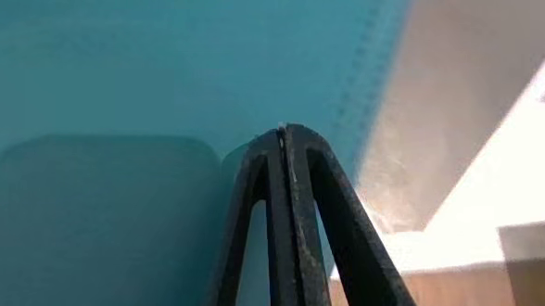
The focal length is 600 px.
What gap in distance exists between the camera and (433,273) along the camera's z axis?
75.3cm

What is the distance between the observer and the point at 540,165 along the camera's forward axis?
694 millimetres

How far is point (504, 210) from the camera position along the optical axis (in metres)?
0.665

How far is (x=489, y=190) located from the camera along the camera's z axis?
67.7 centimetres

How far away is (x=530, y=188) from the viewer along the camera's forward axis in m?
0.679
